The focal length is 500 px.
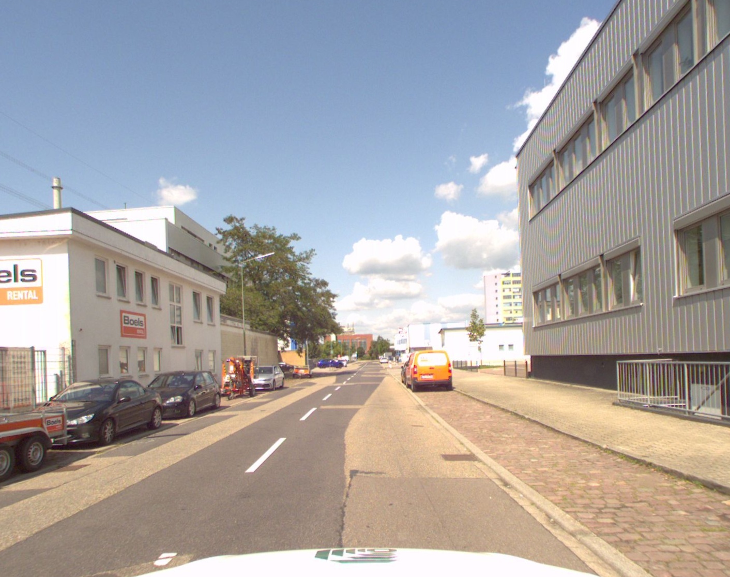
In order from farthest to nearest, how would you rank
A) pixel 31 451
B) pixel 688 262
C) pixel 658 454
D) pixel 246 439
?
1. pixel 688 262
2. pixel 246 439
3. pixel 31 451
4. pixel 658 454

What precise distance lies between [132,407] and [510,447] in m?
8.25

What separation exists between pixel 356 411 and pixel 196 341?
45.5ft

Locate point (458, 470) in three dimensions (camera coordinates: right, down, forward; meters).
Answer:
(1.35, 2.61, 7.04)

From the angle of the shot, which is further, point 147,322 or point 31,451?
point 147,322

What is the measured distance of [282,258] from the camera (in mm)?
45085

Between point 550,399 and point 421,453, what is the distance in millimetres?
7895

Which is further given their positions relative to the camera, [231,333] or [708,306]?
[231,333]

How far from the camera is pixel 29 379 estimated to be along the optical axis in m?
13.3

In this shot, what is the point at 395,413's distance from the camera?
14337mm

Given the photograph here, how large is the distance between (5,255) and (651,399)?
19283 millimetres

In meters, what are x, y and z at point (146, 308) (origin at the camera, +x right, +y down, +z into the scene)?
(-9.10, 0.85, 20.55)

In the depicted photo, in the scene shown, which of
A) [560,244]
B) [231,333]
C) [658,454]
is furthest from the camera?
[231,333]

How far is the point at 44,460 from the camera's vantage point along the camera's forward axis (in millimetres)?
7814

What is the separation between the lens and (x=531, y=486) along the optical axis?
609 cm

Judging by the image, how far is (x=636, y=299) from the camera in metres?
14.5

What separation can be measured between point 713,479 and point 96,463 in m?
9.55

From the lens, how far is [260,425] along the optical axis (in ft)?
40.6

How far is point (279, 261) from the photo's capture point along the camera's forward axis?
45.6 meters

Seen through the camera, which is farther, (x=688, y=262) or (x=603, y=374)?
(x=603, y=374)

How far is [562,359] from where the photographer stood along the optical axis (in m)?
20.5

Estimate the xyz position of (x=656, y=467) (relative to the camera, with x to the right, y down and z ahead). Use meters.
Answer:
(3.78, 2.30, 6.39)

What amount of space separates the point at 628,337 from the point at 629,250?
8.02ft
